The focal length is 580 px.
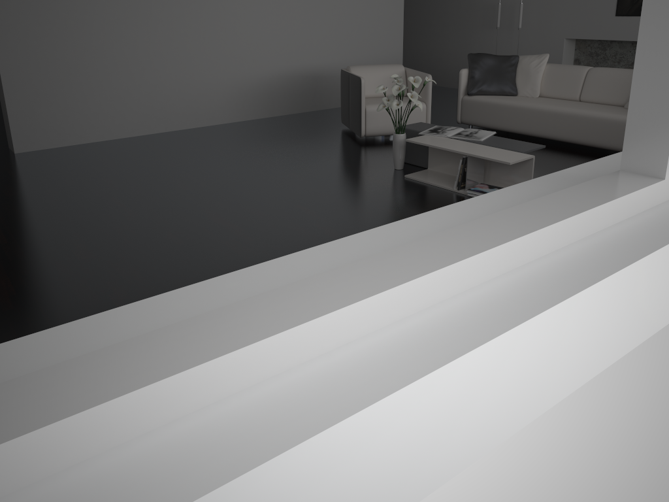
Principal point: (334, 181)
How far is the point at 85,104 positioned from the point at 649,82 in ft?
18.6

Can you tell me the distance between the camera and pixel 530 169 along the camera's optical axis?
4.09 m

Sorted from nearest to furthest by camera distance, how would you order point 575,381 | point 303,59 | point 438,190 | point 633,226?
point 633,226 → point 575,381 → point 438,190 → point 303,59

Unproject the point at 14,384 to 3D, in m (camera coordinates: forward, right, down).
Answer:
(0.66, -0.37, 0.23)

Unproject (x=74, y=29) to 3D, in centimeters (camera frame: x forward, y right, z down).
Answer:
(571, -258, -152)

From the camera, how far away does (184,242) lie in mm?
3431

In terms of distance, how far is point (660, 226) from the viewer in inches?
49.2

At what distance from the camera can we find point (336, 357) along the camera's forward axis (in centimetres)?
80

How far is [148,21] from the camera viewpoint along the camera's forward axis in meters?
6.13

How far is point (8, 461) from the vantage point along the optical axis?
57 centimetres

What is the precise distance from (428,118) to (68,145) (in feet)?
12.2

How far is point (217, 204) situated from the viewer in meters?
4.10

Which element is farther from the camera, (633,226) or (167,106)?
(167,106)

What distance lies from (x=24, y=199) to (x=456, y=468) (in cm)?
377

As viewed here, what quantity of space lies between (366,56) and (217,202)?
4531mm

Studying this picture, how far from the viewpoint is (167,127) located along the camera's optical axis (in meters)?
6.52

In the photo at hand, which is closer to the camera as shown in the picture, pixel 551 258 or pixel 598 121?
pixel 551 258

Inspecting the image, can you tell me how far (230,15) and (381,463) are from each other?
599cm

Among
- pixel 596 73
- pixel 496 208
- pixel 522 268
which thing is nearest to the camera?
pixel 522 268

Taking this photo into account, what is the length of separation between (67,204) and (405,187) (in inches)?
97.5

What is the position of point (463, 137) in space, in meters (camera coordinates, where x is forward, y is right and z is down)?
(4.56, 1.02, -0.35)

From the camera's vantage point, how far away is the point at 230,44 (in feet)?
22.2

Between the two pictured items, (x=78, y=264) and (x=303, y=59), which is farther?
(x=303, y=59)
